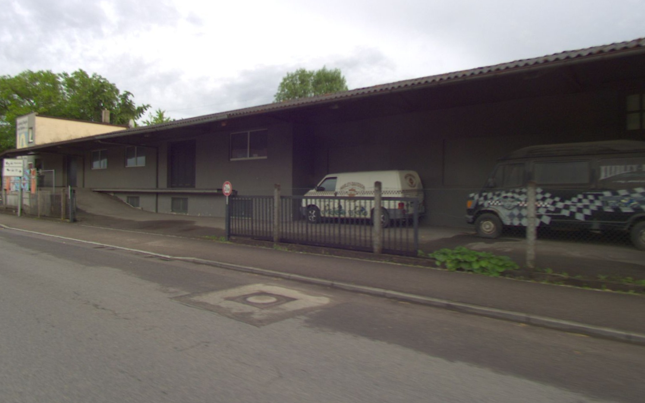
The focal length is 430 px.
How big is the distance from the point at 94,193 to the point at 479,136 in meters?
24.2

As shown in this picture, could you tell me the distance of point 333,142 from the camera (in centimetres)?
1817

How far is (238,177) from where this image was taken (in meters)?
19.6

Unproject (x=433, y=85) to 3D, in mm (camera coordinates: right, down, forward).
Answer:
(2538, -2613, 10156)

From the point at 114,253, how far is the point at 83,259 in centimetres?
113

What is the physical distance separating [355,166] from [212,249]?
25.5 feet

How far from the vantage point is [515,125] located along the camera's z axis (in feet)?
45.9

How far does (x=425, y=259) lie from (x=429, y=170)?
712 centimetres

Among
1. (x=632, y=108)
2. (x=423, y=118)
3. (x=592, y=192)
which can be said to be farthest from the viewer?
(x=423, y=118)

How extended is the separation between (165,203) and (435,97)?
15.4 meters

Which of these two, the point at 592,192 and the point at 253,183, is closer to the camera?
the point at 592,192

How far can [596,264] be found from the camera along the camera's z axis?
27.7 ft

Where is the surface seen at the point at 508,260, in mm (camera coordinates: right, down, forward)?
(3321, 1018, 8137)

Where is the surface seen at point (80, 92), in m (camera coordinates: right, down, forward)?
(-27.29, -11.91, 45.93)

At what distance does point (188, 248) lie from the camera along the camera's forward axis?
11.9 metres

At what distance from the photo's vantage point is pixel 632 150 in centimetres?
1035

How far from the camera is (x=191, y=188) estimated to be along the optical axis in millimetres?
22360

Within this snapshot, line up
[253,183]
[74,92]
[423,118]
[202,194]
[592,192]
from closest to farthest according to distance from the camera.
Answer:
[592,192] < [423,118] < [253,183] < [202,194] < [74,92]

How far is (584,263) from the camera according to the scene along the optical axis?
28.0ft

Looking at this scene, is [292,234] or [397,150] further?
[397,150]

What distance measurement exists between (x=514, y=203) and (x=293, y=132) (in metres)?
9.06

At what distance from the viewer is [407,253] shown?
9.41m
